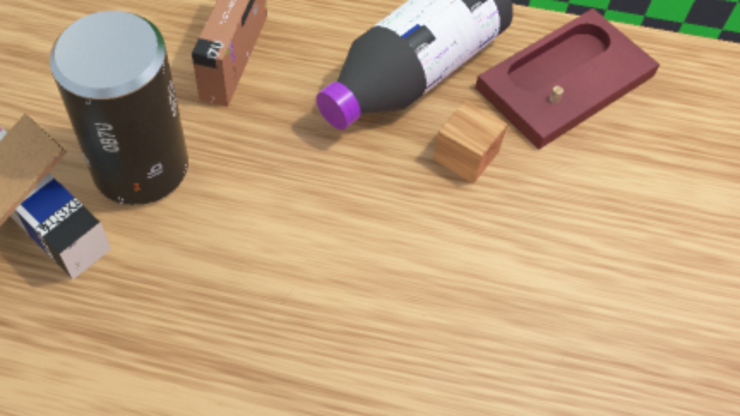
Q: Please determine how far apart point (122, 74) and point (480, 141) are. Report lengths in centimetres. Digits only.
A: 23.4
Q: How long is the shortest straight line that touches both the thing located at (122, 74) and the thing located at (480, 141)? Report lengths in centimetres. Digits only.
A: 16.7
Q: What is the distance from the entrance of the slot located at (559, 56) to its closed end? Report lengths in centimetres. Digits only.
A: 1.1
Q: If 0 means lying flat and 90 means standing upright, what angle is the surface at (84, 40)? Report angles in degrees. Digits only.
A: 0
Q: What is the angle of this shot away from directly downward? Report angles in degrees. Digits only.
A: 31
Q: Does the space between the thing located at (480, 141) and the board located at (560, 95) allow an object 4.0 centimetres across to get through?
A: Nope.
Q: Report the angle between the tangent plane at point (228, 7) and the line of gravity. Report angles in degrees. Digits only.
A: 90
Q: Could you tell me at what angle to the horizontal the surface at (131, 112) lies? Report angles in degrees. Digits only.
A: 90
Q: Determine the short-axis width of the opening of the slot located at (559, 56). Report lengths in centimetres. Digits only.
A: 3.0
